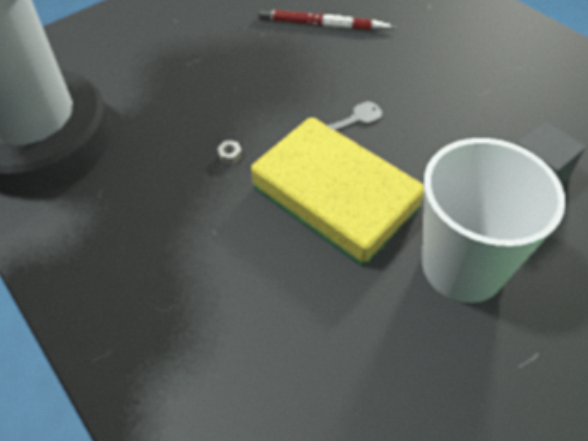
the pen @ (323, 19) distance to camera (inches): 22.5
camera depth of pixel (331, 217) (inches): 16.4
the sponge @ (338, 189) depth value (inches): 16.9
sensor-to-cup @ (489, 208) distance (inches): 16.1
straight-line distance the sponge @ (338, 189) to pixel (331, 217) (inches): 1.0
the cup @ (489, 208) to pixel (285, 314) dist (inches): 6.1
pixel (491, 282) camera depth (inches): 14.9
